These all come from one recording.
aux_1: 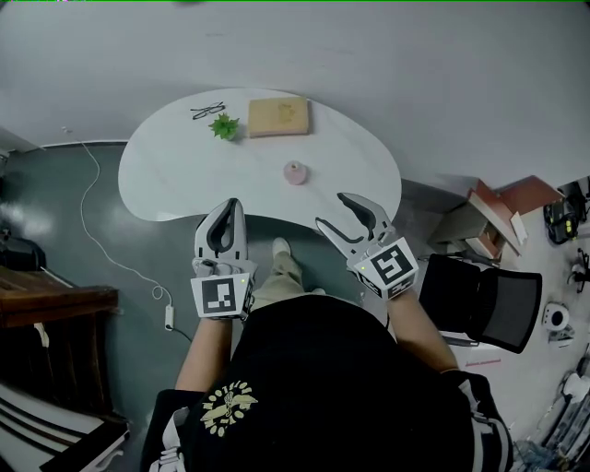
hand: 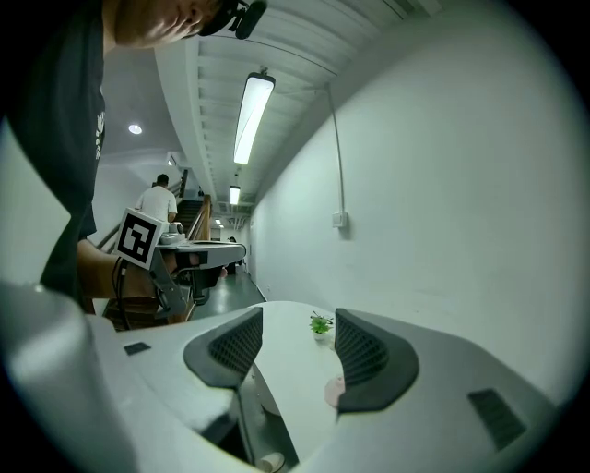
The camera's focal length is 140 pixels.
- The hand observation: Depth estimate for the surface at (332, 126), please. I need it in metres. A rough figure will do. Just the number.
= 0.82
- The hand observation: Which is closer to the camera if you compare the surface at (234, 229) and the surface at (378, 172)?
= surface at (378, 172)
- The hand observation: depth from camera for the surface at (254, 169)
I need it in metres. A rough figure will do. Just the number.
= 2.44
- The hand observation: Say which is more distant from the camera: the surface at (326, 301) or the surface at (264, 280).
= surface at (264, 280)
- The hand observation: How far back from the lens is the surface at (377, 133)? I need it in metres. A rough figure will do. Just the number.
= 0.53
